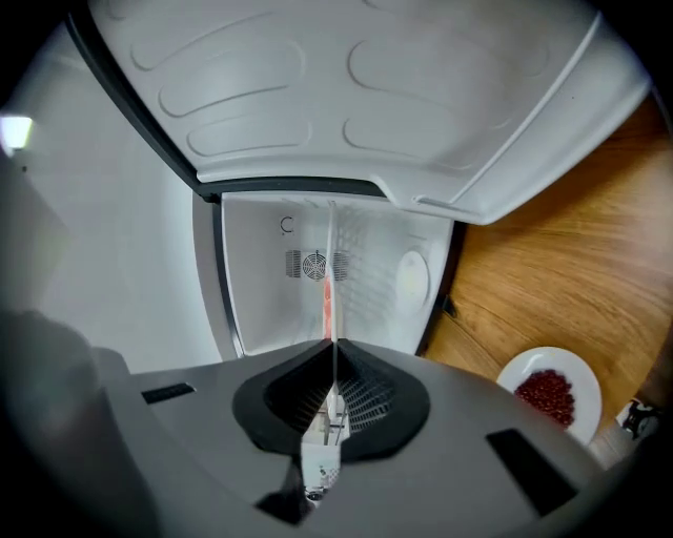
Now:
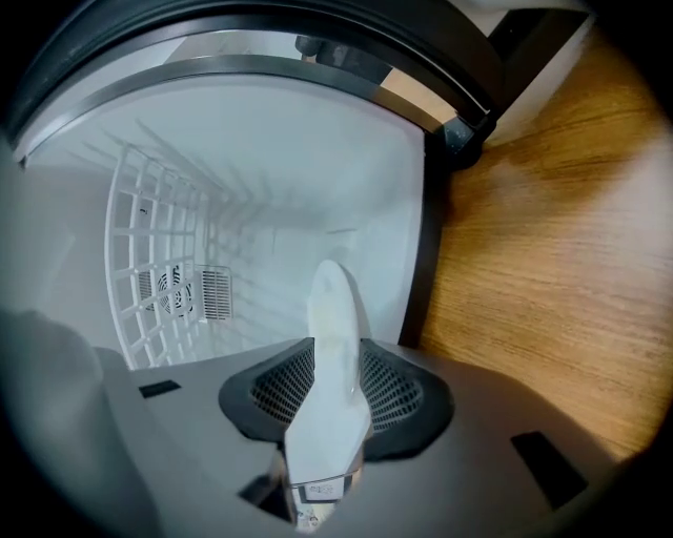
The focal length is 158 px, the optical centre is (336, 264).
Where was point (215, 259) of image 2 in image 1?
[342, 246]
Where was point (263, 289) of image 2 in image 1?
[368, 263]
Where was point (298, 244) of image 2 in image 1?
[389, 238]
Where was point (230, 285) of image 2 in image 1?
[349, 261]
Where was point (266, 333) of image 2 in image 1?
[366, 289]
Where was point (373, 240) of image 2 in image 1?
[434, 246]
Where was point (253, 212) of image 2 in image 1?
[365, 220]
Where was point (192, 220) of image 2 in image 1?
[329, 224]
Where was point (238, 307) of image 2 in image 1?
[352, 273]
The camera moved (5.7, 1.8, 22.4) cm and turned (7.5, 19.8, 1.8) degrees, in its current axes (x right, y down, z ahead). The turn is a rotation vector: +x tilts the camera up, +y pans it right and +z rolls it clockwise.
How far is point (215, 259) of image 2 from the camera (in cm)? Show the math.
Match in image 1: (342, 246)
Lens distortion: too large to triangulate
Depth ≈ 22.8 cm
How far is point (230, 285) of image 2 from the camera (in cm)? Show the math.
Match in image 1: (349, 261)
Lens distortion: too large to triangulate
Depth ≈ 24.3 cm
